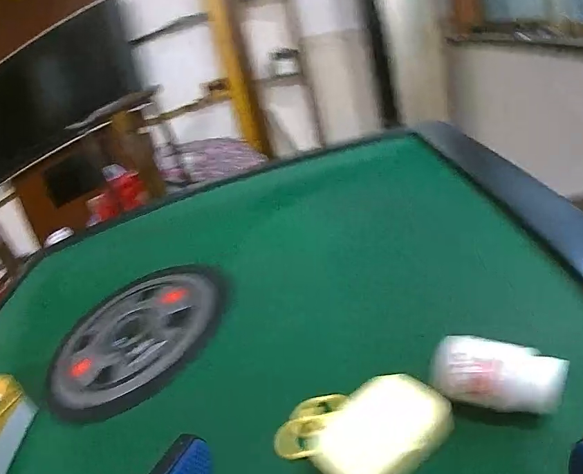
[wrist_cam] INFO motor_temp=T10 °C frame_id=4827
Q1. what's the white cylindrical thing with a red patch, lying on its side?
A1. looks like a small bottle

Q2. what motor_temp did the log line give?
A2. T10 °C

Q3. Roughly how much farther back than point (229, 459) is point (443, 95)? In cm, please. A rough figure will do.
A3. Estimated 165 centimeters.

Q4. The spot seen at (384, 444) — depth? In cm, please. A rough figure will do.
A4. Close to 18 centimeters.

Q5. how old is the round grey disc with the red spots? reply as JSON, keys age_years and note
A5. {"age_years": null, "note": "can't tell age from a photo"}

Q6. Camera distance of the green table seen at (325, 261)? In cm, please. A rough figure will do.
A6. Depth: 40 centimeters.

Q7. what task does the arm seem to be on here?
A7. probably tabletop pick-up, not certain

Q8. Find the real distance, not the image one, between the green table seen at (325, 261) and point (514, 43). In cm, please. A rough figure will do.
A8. Just about 146 centimeters.

